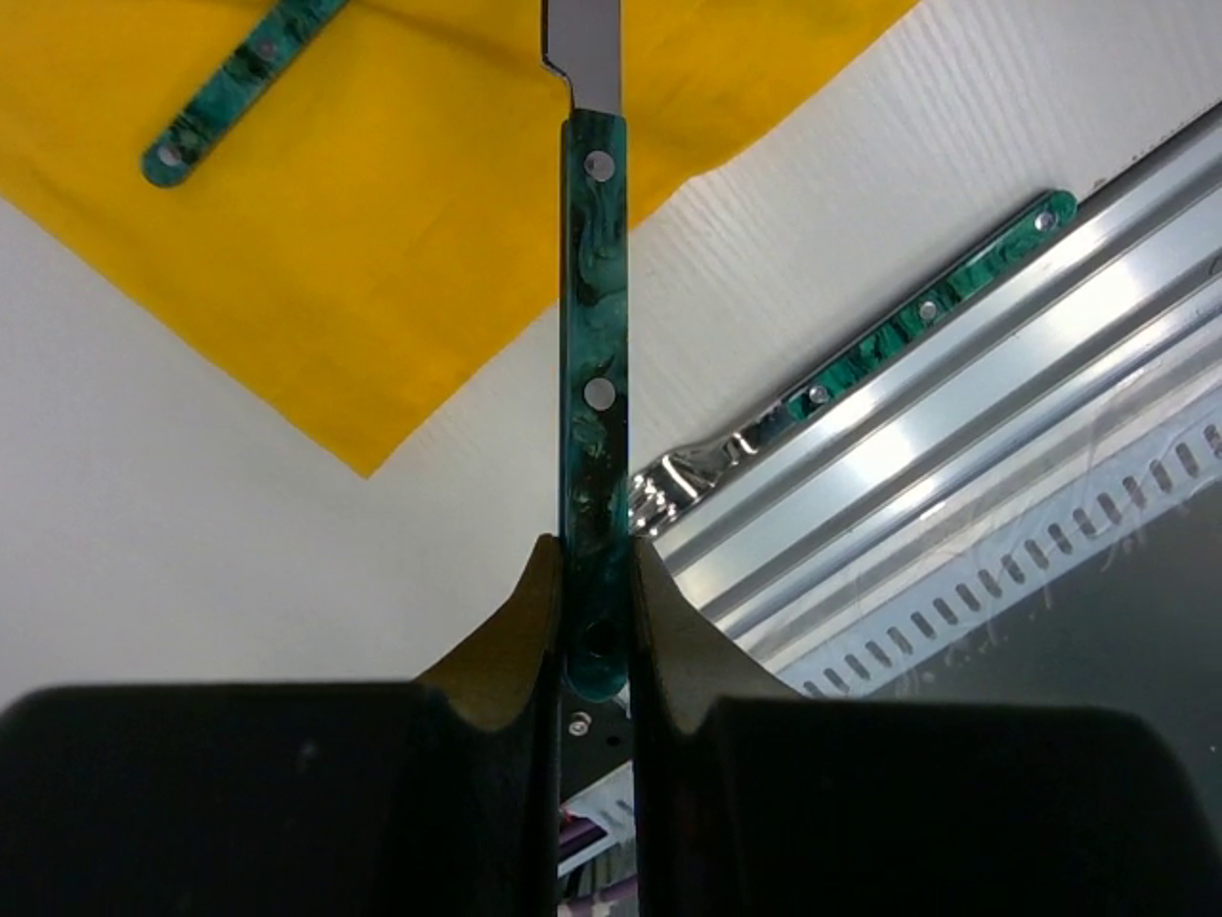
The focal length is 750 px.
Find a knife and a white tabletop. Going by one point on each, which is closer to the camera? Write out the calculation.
Knife: pixel (592, 344), depth ≈ 14.2 cm
White tabletop: pixel (189, 537), depth ≈ 29.6 cm
Comparison: 14.2 < 29.6
Closer to the camera: knife
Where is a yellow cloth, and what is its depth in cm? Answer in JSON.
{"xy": [344, 251], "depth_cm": 24.5}
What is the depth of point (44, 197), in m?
0.232
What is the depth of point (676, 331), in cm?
26.7
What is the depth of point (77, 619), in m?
0.311
